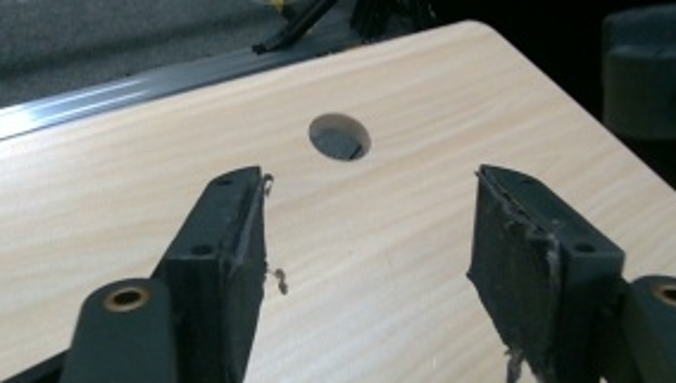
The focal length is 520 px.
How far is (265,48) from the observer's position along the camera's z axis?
133.9cm

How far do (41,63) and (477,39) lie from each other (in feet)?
3.440

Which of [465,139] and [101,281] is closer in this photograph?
[101,281]

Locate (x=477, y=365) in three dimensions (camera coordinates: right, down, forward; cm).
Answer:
(8.3, 10.4, 31.4)

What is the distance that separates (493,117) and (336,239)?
20.2 cm

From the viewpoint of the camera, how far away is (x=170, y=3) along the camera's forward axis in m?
1.379

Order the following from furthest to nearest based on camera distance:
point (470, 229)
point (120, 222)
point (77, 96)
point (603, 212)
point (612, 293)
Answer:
1. point (77, 96)
2. point (603, 212)
3. point (470, 229)
4. point (120, 222)
5. point (612, 293)

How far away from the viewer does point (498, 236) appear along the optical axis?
0.300ft

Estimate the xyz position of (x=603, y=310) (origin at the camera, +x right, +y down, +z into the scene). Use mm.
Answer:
(36, 16, 72)

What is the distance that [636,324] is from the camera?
0.209ft

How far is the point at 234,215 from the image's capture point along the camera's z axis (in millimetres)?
83

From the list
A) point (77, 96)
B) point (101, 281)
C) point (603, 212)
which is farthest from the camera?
point (77, 96)

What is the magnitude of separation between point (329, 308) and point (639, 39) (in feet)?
0.706

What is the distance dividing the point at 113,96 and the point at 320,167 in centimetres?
93.3

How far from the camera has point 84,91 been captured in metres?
1.130

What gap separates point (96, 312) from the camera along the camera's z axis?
6.5 centimetres

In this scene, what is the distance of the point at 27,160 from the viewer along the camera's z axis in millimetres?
318

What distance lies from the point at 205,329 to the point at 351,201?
28.9cm

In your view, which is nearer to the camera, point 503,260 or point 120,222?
point 503,260

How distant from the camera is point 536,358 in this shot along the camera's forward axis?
7.9 cm

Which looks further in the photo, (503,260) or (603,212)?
(603,212)

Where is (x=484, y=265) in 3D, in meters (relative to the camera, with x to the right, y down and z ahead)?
(0.028, 0.014, 0.099)

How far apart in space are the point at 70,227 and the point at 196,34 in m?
1.145
